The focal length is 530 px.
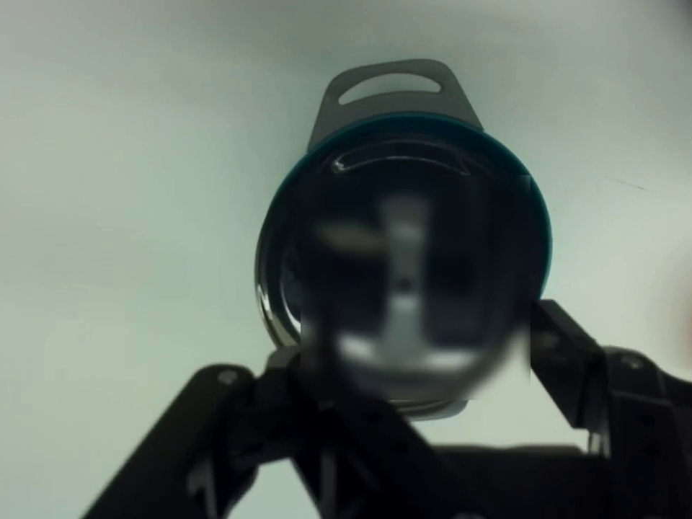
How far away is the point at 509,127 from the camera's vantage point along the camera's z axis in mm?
278

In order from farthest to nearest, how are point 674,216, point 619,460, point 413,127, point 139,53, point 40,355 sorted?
1. point 40,355
2. point 674,216
3. point 139,53
4. point 413,127
5. point 619,460

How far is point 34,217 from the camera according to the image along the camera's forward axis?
298 mm

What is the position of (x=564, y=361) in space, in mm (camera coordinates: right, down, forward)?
(57, 27, 140)

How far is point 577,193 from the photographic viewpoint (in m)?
0.290

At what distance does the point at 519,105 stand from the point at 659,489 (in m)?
0.232

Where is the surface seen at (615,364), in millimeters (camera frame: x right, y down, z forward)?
(61, 24, 122)

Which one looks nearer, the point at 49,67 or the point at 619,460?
the point at 619,460

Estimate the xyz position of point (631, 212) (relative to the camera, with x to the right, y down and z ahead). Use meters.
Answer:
(0.156, -0.026, 0.293)

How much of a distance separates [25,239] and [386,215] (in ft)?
0.749

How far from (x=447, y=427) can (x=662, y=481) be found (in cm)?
27.5

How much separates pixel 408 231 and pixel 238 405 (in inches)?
4.06

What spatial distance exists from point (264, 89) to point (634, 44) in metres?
0.185

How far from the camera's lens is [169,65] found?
270 mm

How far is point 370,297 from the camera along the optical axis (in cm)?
19.1

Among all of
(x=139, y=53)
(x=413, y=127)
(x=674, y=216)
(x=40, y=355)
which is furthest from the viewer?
(x=40, y=355)

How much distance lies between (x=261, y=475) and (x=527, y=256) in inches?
9.84

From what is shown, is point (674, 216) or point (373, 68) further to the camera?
point (674, 216)

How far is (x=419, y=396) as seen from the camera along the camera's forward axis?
20.9 cm

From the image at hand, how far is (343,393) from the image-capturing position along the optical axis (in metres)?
0.105

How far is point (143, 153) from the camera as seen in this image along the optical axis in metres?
0.285

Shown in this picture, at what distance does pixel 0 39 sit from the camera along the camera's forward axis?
0.266 metres
